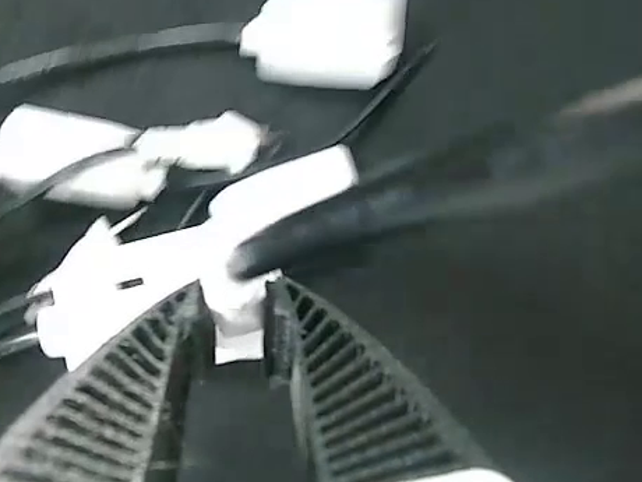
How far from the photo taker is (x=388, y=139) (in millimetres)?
255

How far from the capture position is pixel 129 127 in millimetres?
248

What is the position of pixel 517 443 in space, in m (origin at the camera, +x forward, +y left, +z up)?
(0.237, -0.070, -0.072)

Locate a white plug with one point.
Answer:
(239, 333)

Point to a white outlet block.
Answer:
(84, 287)

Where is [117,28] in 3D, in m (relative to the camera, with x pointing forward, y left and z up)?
(0.256, 0.084, 0.088)

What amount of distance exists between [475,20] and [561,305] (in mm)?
122

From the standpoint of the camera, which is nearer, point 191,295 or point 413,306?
point 191,295

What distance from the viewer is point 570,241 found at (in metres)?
0.253

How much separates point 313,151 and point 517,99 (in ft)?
0.284

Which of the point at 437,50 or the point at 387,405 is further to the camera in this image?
the point at 437,50

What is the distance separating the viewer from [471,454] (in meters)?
0.089

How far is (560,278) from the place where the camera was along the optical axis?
0.819 feet

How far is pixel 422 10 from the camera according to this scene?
267mm

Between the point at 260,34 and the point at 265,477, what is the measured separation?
165mm

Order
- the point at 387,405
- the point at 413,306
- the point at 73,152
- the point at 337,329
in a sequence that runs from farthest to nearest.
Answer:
the point at 413,306 > the point at 73,152 > the point at 337,329 > the point at 387,405

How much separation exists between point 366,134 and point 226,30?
0.240 feet

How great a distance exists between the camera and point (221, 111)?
0.828ft

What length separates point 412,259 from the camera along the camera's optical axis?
24.6 centimetres
